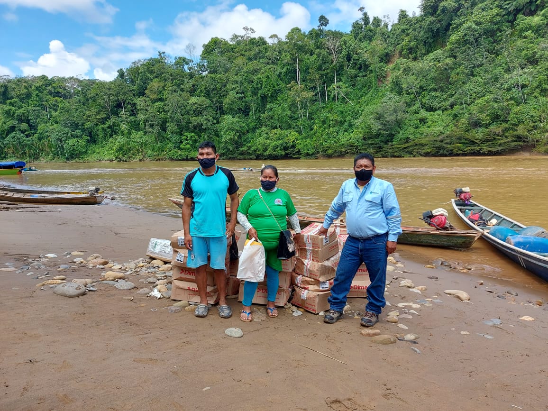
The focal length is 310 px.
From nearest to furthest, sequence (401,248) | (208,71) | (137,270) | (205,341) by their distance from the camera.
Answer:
(205,341), (137,270), (401,248), (208,71)

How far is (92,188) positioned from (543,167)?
28.9 metres

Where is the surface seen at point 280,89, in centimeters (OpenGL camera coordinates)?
(124, 2093, -5619)

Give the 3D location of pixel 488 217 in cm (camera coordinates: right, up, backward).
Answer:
(662, -36, -955)

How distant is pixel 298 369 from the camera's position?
2.65m

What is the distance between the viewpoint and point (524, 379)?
264cm

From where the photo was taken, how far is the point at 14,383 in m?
2.22

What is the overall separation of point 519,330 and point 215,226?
369cm

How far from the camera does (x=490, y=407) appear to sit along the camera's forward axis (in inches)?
89.7

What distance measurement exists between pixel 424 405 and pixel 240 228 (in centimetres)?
744

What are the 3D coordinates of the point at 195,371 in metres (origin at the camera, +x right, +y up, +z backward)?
(-0.64, -1.35, -2.53)

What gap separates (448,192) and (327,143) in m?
31.0

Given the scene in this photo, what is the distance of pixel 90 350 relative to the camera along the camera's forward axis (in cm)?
271

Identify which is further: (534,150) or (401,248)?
(534,150)

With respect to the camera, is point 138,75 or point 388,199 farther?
point 138,75

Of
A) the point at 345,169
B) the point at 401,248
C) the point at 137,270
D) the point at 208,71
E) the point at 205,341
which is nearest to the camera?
the point at 205,341

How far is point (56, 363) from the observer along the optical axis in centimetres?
249

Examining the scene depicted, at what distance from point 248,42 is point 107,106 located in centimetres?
3660

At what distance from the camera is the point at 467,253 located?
7.35 m

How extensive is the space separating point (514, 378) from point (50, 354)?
12.9 ft

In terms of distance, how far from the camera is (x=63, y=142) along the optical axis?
202 feet

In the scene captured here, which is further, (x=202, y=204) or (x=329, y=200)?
(x=329, y=200)

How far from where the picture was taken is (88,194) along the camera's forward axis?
1393 cm
